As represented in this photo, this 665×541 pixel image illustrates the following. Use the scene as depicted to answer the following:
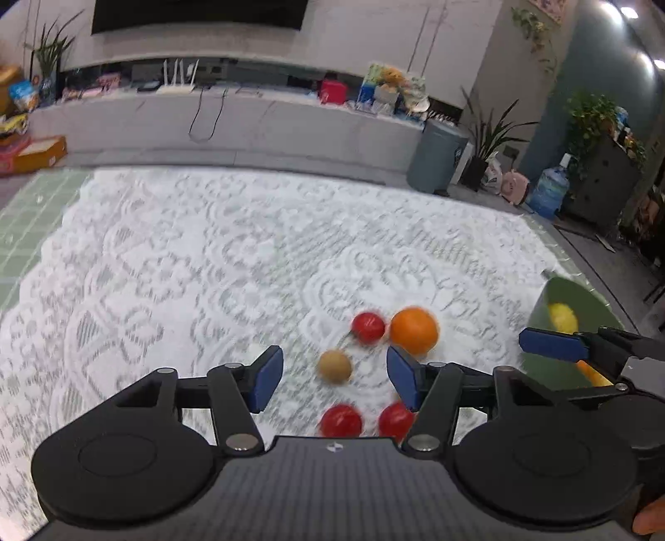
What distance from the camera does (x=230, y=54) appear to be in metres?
1.33

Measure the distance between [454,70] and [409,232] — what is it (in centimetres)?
184.4

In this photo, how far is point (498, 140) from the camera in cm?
173.8

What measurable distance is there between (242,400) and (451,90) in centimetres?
221.9

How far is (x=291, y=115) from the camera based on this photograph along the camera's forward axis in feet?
4.75

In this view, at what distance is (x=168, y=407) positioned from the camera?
0.222 feet

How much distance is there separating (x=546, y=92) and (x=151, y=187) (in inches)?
106.47

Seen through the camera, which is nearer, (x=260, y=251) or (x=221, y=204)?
(x=260, y=251)

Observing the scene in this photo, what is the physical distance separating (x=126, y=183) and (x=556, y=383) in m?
0.61

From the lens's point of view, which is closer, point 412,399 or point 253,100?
point 412,399

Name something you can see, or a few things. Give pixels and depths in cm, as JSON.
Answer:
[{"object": "brown fruit", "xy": [333, 366], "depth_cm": 23.7}]

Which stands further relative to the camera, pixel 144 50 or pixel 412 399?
pixel 144 50

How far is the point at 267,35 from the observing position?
1.29m

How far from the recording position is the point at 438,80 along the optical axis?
1.64m

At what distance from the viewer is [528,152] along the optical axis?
2.09 m

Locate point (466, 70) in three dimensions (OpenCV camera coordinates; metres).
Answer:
(0.886, -1.383, 1.590)

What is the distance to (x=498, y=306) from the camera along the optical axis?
1.238 ft

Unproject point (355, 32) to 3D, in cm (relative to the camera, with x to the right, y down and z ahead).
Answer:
(12.0, -139.7, 136.3)
